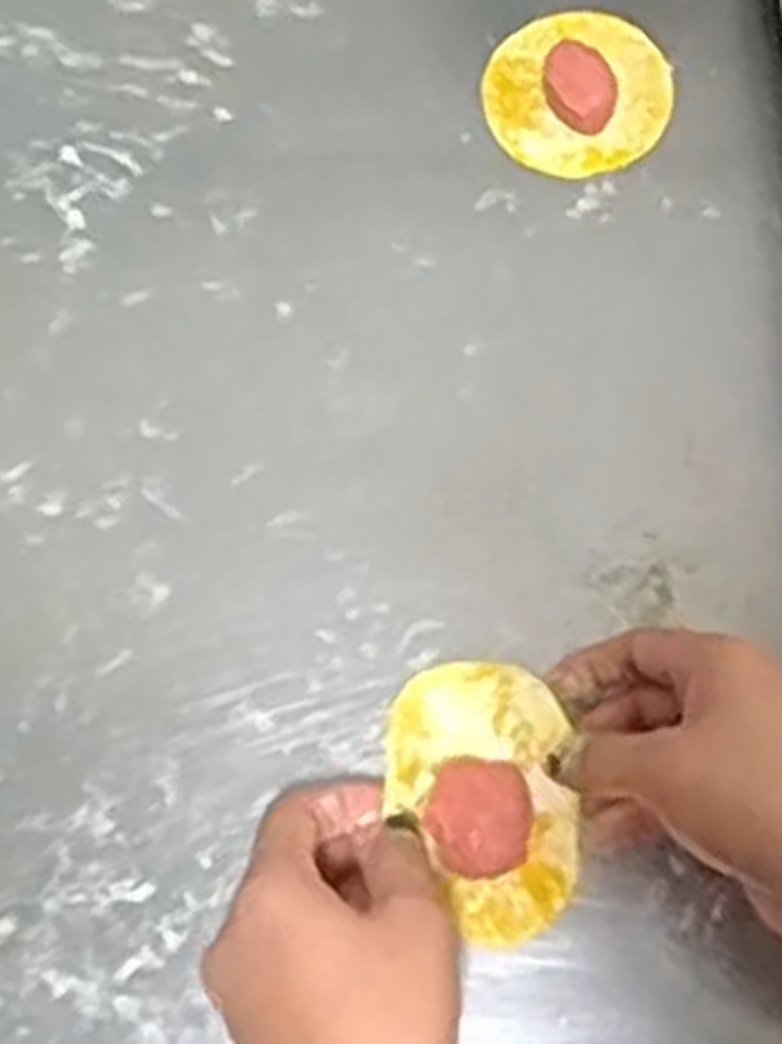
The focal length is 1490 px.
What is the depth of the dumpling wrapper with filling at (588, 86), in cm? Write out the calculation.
Endpoints: (480, 96), (675, 96)
True span ~ 8.5 cm
Span in the image = 675 - 480 = 195 px
Depth = focal length * true span / span in the image = 1490 * 8.5 / 195 = 64.9 cm
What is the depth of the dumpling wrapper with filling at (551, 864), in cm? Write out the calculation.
Endpoints: (482, 660), (482, 951)
True span ~ 9.6 cm
Span in the image = 951 - 660 = 291 px
Depth = focal length * true span / span in the image = 1490 * 9.6 / 291 = 49.2 cm
